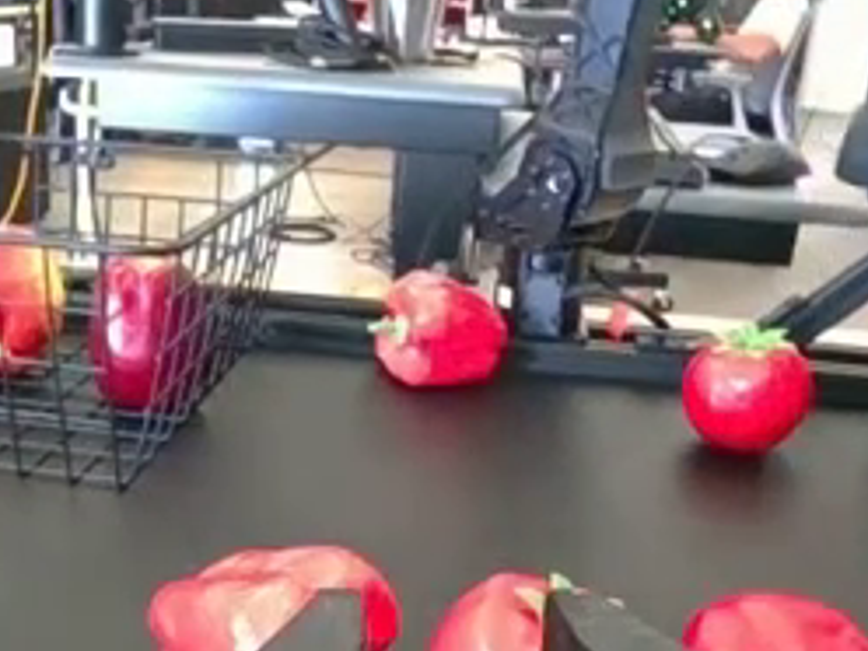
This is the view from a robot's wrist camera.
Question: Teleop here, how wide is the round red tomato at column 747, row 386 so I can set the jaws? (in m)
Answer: 0.07 metres.

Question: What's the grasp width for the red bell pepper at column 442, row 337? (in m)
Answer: 0.08 metres.

